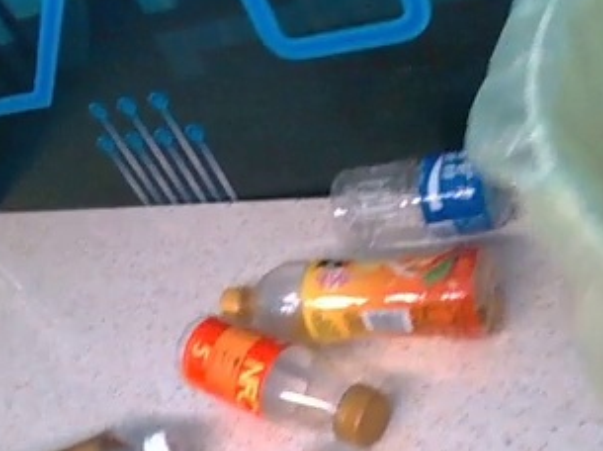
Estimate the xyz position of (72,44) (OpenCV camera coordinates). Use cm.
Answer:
(-19.8, -15.5, 67.3)

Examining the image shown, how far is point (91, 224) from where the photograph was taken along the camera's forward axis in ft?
2.729

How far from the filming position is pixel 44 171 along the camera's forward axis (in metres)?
0.830

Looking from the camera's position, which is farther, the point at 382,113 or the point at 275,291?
the point at 382,113

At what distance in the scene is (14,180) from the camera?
0.866m

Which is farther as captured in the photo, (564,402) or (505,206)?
(505,206)

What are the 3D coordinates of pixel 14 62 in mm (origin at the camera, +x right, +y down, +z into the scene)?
(-264, -150, 714)

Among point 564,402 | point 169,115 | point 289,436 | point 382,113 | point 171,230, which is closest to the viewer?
point 564,402

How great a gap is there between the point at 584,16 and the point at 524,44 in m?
0.025

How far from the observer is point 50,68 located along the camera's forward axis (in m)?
0.704

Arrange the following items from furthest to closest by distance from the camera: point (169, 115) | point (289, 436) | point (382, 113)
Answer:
point (169, 115) → point (382, 113) → point (289, 436)

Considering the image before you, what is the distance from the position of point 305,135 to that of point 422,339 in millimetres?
208

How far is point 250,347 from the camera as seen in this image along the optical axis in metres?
0.535

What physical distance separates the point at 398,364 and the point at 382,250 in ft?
0.379

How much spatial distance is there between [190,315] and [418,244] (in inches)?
8.10

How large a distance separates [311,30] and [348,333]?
0.223 m

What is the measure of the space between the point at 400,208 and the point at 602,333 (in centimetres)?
39.1

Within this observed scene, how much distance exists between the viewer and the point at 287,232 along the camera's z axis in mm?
697

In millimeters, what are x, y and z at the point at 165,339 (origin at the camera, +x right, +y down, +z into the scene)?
(-119, 99, 663)

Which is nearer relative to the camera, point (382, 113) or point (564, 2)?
point (564, 2)

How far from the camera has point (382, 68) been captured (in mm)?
590

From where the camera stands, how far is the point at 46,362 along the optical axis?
0.705 m

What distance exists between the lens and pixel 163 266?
73.4 centimetres
